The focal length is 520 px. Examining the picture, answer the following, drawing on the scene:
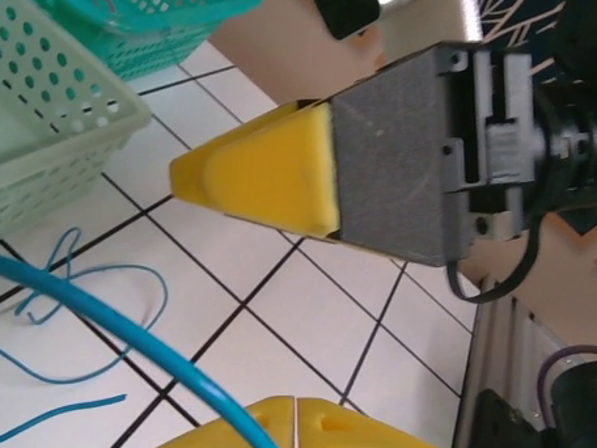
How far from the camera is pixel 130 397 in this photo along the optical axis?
28.1 centimetres

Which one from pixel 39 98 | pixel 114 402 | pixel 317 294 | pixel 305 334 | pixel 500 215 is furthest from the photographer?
pixel 317 294

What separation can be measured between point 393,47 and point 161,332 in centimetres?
21.8

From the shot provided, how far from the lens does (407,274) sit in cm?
54.3

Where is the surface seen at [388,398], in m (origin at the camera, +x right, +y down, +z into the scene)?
(0.070, 0.136, 0.402)

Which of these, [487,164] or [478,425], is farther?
[478,425]

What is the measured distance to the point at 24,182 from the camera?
24.1 centimetres

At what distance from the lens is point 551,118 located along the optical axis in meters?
0.191

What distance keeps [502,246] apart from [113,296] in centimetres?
49.4

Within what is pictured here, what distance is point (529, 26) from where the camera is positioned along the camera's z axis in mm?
543

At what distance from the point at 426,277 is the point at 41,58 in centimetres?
41.7

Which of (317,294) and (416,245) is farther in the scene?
(317,294)

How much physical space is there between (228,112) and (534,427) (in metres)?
0.437

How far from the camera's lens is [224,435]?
0.075 meters

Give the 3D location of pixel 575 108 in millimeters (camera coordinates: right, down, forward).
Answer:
(107, -45, 201)

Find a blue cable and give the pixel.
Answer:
(121, 321)

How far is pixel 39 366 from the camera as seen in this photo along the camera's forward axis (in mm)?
264

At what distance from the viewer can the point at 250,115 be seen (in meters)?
0.569
